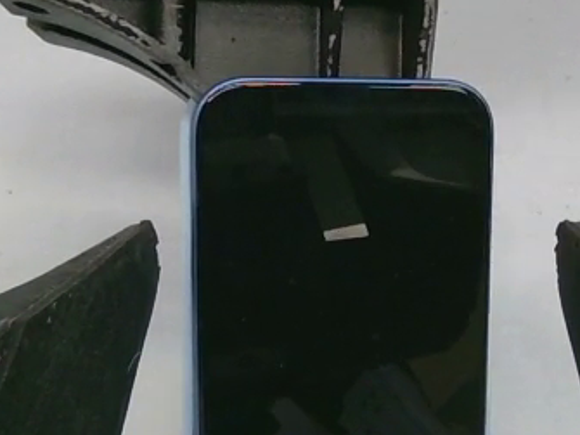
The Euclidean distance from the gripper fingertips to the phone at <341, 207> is 0.7 cm.
